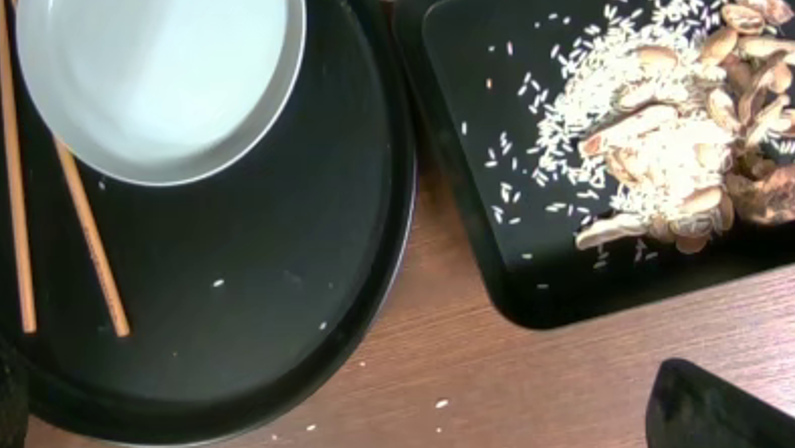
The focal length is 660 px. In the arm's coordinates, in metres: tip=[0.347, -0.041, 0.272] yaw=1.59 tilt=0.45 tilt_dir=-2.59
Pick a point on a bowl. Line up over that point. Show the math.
Bowl: at (162, 19)
Going straight down, the gripper lands at: (454, 195)
Gap right in the picture ~ -0.178 m
Gap up in the picture ~ 0.100 m
Picture right, in the arm's axes = (cos(yaw), sin(yaw)) = (cos(1.59), sin(1.59)) = (-0.019, 1.000)
Picture up, in the arm's axes = (-sin(yaw), cos(yaw)) = (-1.000, -0.019)
Move = gap right * picture right + gap up * picture up = -0.178 * (-0.019, 1.000) + 0.100 * (-1.000, -0.019) = (-0.097, -0.180) m
Target = tip + move = (0.347, -0.041) + (-0.097, -0.180) = (0.250, -0.221) m
Length of the move = sqrt((-0.097)**2 + (-0.180)**2) = 0.204 m
Lined up before the move (within 0.02 m)? 0.204 >= 0.02, so no
